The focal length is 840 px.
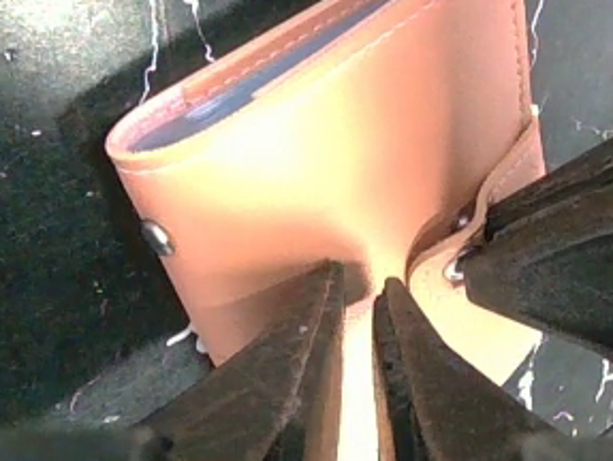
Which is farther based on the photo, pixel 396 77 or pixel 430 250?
pixel 430 250

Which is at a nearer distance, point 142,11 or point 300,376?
point 300,376

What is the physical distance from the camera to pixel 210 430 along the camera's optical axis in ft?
0.266

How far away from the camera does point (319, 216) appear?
13.6cm

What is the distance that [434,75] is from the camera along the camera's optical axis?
0.138 metres

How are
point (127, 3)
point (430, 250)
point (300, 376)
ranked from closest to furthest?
point (300, 376)
point (127, 3)
point (430, 250)

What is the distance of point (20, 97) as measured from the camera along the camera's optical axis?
0.117 metres

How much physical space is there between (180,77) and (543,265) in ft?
0.222

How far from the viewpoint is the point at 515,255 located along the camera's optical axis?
0.144 metres

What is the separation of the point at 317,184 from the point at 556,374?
0.152 m

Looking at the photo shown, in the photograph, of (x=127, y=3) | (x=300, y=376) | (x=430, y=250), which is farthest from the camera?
(x=430, y=250)

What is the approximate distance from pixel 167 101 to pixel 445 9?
0.047 m

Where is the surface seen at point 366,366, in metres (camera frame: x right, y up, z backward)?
(0.012, -0.026, -0.160)

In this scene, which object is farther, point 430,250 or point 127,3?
point 430,250

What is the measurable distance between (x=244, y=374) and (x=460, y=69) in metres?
0.070

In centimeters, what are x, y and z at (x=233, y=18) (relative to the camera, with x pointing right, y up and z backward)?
(-1.1, 3.3, -13.1)

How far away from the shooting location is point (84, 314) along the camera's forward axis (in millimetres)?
139

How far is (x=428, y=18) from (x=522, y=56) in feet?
0.095

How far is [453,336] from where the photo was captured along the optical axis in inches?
6.70

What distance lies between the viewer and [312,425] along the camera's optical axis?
0.327ft

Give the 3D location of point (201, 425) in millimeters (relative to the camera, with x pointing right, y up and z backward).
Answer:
(-10, -19, -83)

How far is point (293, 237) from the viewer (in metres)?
0.135

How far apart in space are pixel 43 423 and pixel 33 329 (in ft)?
0.063
